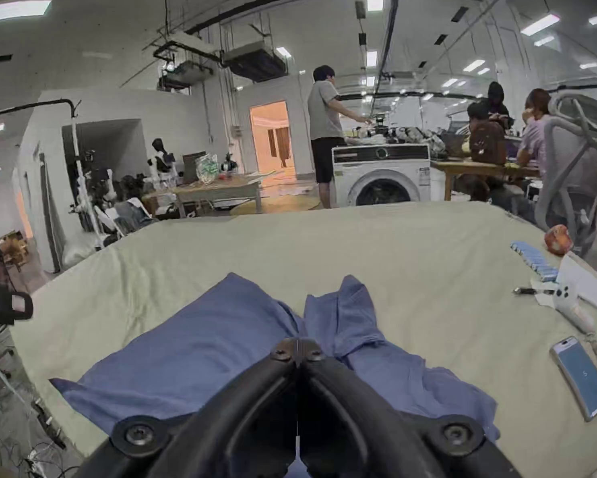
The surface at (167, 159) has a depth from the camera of 3288 mm.
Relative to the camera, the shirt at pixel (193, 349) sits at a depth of 321 mm.
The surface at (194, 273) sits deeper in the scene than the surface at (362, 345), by 307 mm.
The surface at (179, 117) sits 4766 mm from the camera.
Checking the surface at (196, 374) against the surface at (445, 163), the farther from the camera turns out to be the surface at (445, 163).
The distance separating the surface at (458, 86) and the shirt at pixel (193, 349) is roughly 9349 mm.
